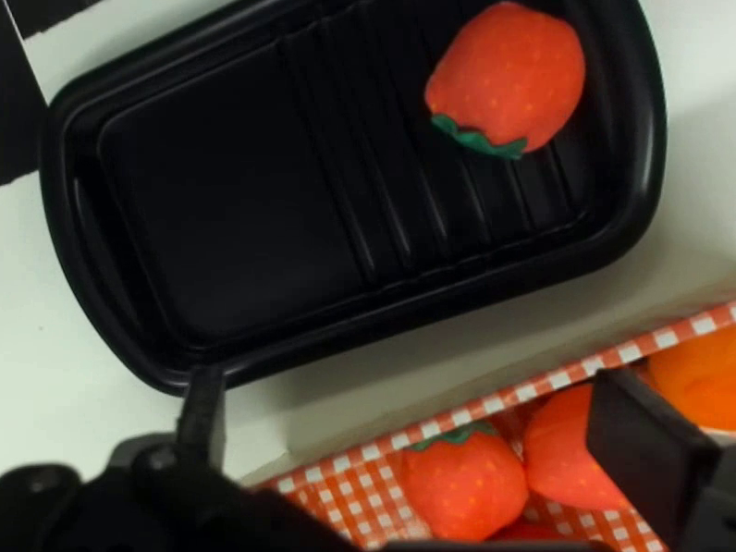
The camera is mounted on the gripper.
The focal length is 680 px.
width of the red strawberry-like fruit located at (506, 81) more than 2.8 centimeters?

Yep

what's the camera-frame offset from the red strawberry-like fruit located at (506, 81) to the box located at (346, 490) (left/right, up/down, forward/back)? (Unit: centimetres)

Left: 4.6 centimeters, then down: 16.9 centimeters, then forward: 9.3 centimeters

